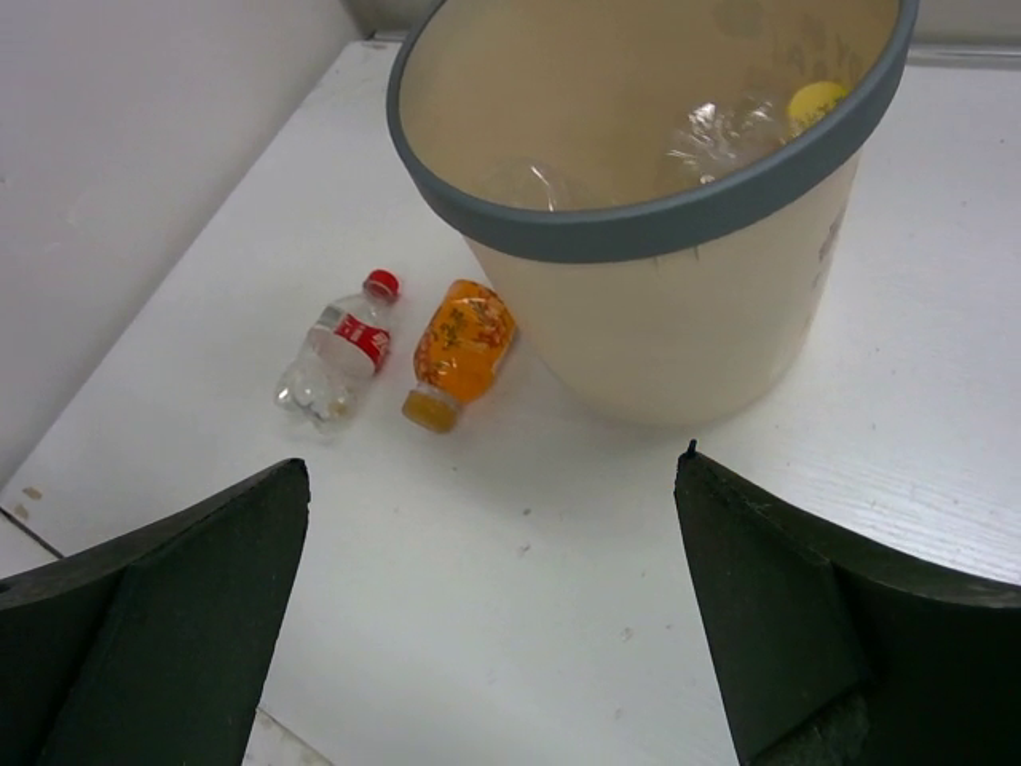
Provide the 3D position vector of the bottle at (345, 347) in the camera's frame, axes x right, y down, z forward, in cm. [-13.8, -3.3, 51.9]
